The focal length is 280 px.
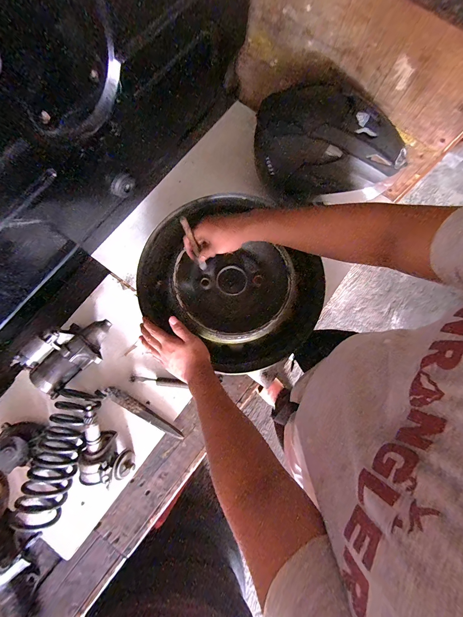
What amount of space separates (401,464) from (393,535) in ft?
0.151

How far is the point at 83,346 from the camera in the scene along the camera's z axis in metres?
0.610

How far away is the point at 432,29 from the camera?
46.6 centimetres

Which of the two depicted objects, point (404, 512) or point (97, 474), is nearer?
point (404, 512)

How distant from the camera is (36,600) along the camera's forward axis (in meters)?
0.581

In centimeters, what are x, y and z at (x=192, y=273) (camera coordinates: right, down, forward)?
(-8.2, -7.3, 57.7)

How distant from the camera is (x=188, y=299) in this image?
570 mm

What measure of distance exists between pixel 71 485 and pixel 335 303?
1275 millimetres

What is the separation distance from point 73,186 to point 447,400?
32.02 inches

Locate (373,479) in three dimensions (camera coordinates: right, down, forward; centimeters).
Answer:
(10.8, 12.9, 21.0)

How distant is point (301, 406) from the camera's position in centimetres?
40.8

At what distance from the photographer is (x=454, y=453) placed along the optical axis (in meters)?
0.181

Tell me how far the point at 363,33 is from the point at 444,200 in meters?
1.502

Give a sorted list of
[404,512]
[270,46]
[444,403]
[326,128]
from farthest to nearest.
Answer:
[270,46]
[326,128]
[444,403]
[404,512]

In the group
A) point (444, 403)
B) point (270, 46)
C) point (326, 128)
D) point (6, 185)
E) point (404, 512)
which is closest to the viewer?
point (404, 512)

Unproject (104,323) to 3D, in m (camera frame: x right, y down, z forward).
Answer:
(-0.297, 0.036, 0.649)

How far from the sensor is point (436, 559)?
15.1cm

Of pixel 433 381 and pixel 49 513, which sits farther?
pixel 49 513

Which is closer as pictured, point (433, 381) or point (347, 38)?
point (433, 381)

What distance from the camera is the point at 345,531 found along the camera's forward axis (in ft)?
0.692

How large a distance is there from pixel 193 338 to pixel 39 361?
0.359 meters

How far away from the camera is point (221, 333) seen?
54.9cm

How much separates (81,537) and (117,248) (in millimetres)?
666
